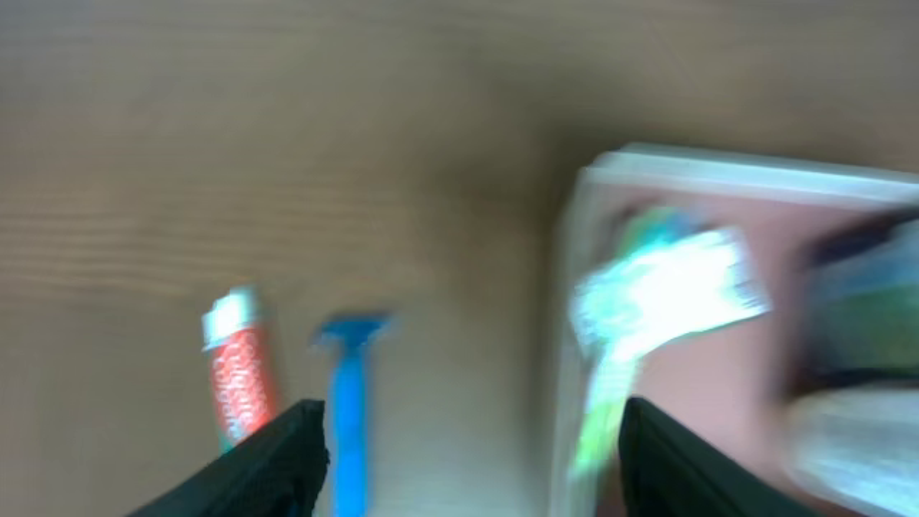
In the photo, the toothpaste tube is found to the left of the gripper.
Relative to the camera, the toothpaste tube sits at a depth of 10.6 inches.
